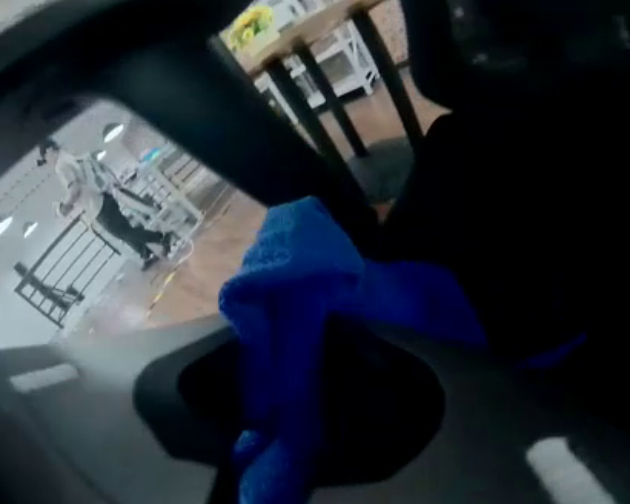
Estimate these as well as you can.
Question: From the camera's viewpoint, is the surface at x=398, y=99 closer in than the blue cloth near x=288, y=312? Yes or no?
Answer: No.

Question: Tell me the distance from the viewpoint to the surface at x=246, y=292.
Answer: ~8.5 cm.

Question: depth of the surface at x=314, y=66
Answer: ~89.4 cm.

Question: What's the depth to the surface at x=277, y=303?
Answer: ~9.0 cm.

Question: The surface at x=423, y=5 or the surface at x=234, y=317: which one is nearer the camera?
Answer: The surface at x=234, y=317.

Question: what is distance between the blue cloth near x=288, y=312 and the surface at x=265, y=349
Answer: ~1.7 cm.

